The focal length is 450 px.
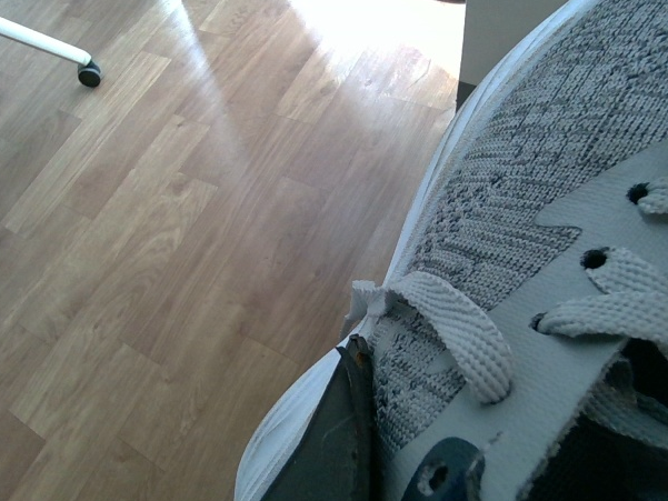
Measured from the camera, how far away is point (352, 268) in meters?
0.662

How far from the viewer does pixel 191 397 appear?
2.077ft

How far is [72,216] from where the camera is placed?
832 mm

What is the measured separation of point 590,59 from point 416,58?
807 millimetres

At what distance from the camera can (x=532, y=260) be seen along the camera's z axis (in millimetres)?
77

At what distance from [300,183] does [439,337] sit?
679 millimetres

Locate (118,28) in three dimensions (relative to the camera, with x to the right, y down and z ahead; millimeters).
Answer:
(-536, -552, 1093)

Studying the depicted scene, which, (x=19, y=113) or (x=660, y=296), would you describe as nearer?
(x=660, y=296)

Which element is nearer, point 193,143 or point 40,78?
point 193,143

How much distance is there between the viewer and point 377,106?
2.600 feet

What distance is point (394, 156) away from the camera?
72.7 cm

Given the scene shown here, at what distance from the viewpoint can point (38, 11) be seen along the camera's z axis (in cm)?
120.3

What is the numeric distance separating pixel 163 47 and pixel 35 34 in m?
0.265

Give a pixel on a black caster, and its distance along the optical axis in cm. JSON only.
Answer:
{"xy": [89, 73], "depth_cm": 99.3}

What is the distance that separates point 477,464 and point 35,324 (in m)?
0.875

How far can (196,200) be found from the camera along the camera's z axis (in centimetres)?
78.1

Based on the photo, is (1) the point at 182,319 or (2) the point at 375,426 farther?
(1) the point at 182,319

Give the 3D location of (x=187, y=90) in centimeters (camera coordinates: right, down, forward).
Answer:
(-30.6, -33.4, 92.3)
